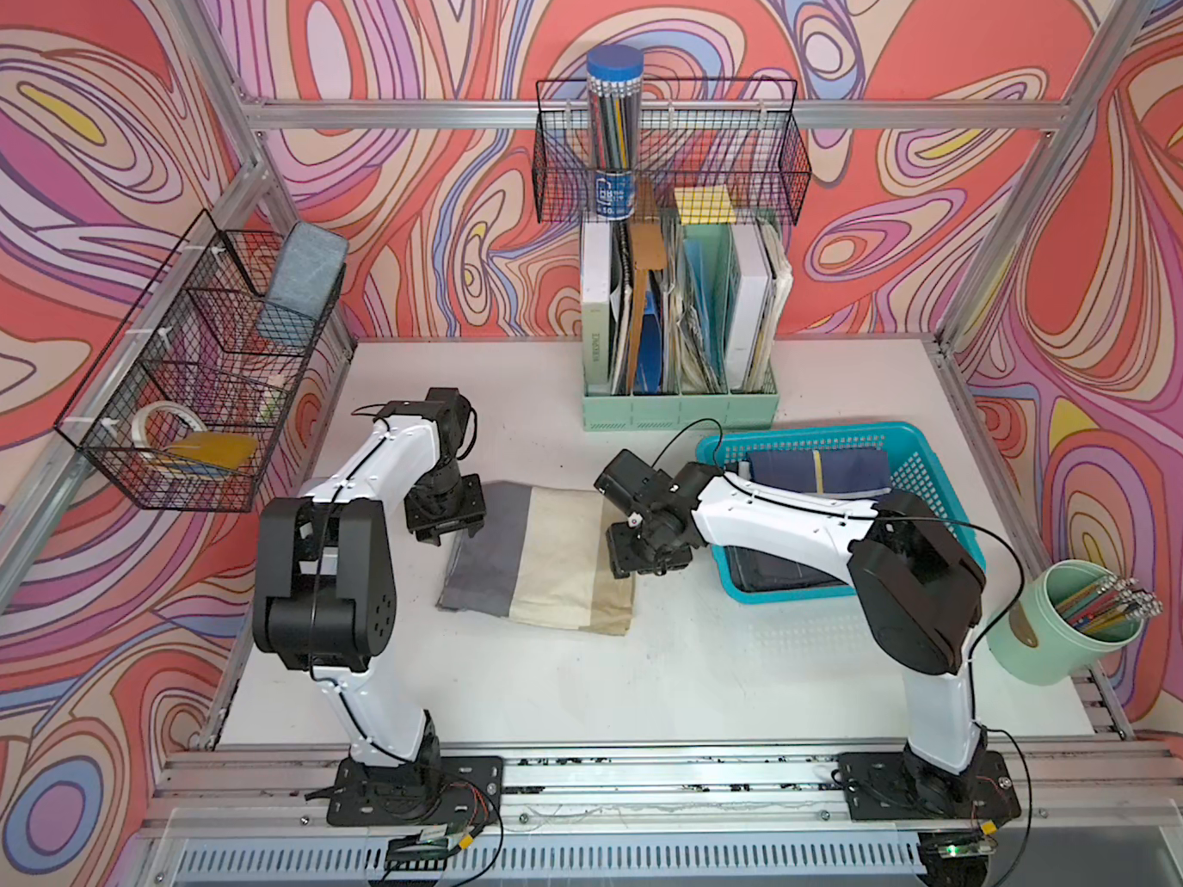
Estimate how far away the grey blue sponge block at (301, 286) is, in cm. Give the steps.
Actual span ≈ 16.0 cm
Edges: (279, 344), (323, 229)
Span in the image = sqrt((323 - 279)^2 + (344 - 229)^2) = 123 px
Focal length ≈ 630 px
Distance = focal length * actual span / span in the image = 630 * 16.0 / 123 = 82.0 cm
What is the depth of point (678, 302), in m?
0.95
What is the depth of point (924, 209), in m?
1.06
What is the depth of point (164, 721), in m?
0.78
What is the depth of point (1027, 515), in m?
1.03
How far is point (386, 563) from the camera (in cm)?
52.4
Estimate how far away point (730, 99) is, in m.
0.92
